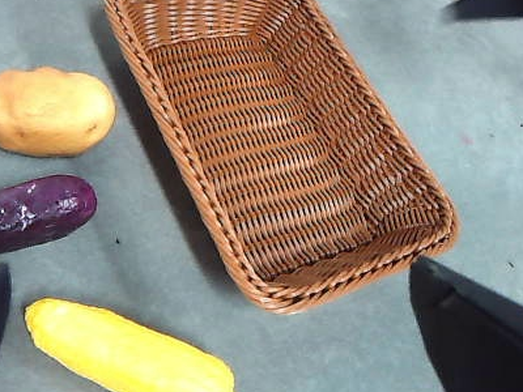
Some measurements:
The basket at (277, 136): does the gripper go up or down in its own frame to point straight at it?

down

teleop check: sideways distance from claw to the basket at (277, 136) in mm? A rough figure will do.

right by 56

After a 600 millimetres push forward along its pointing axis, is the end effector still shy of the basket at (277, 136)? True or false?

false

